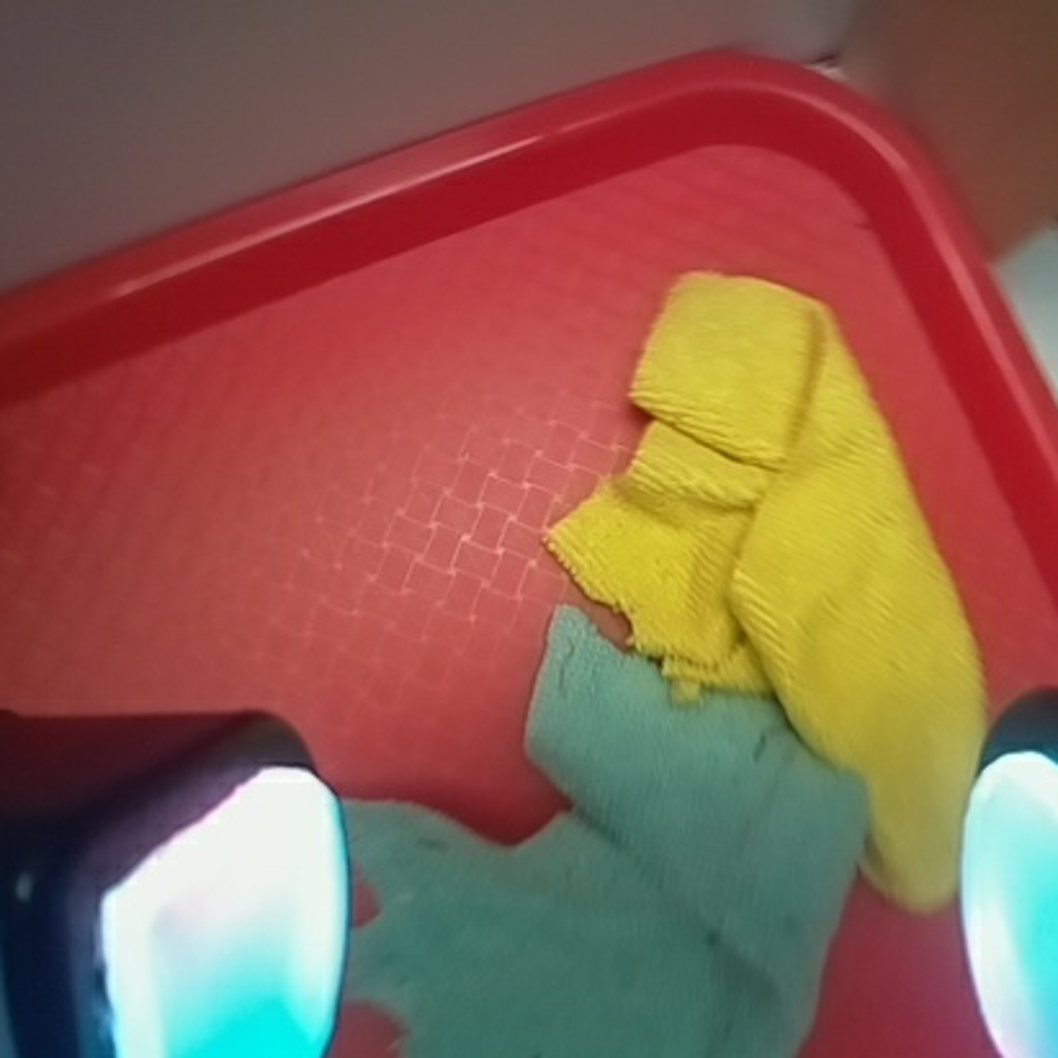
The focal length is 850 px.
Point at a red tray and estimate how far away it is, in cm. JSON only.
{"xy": [256, 459], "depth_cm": 19.1}
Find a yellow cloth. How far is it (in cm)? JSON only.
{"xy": [760, 544], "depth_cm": 17.2}
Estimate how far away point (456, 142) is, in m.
0.195
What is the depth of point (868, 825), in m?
0.172
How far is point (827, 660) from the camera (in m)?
0.170
